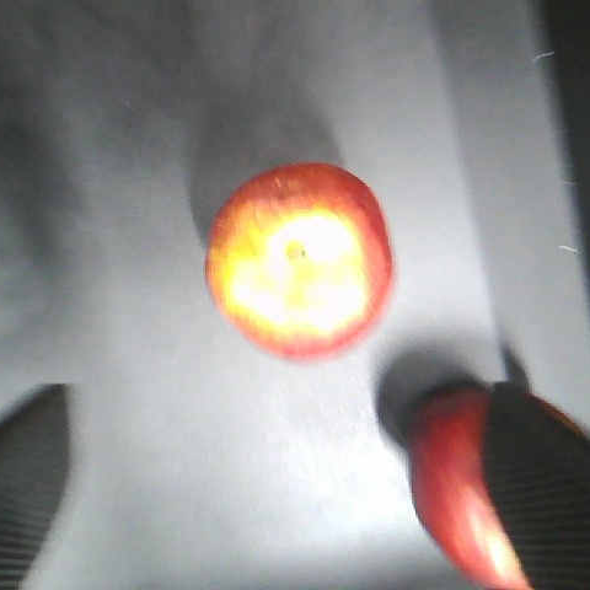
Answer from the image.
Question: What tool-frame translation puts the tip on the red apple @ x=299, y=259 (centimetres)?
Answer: 0 right / 1 up / 8 forward

